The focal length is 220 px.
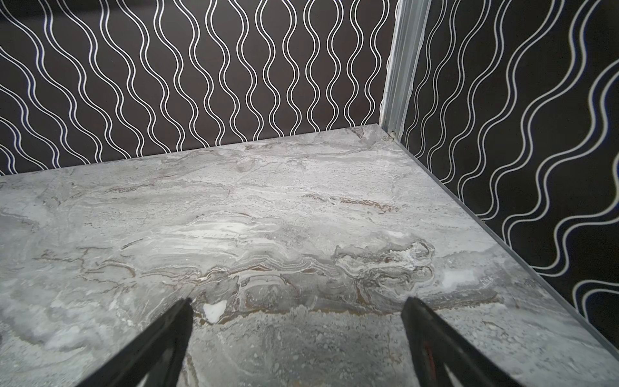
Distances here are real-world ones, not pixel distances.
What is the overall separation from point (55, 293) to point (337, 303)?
0.932 ft

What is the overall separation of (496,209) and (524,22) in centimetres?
20.0

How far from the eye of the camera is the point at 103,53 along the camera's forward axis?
0.36 metres

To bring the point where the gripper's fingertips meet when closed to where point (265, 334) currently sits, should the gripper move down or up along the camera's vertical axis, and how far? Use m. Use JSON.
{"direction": "down", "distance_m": 0.064}

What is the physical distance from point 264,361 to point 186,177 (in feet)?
0.94

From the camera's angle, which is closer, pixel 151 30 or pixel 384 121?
pixel 151 30

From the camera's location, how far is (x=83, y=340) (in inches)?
7.32

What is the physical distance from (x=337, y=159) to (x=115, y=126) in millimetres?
436

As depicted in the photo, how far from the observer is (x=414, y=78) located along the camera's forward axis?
1.382 feet

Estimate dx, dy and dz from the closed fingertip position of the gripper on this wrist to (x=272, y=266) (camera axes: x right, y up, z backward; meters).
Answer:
(-0.026, -0.026, -0.133)

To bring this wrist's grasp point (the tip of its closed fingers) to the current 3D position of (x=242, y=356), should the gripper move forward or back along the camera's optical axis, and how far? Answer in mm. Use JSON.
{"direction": "forward", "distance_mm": 76}

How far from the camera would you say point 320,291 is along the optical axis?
0.20m

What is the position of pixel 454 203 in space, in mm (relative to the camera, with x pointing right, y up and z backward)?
(201, -18, -277)

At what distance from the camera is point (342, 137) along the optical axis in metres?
0.43

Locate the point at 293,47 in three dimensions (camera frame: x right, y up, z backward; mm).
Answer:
(-9, 242, -398)

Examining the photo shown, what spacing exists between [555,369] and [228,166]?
1.337 ft

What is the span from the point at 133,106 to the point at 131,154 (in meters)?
0.10

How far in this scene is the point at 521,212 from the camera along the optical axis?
25.5 cm

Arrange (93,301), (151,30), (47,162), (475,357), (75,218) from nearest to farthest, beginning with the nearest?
(475,357) → (93,301) → (75,218) → (151,30) → (47,162)

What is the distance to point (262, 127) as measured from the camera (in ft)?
1.55

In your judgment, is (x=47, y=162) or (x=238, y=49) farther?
(x=47, y=162)

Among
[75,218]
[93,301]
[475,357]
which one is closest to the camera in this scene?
[475,357]

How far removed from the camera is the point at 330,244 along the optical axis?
0.797 feet

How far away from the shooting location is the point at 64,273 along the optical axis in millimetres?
237

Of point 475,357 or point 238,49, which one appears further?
point 238,49

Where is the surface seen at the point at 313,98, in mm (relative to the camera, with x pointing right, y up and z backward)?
(31, 175, -453)

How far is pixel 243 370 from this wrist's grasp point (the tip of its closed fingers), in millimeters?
113
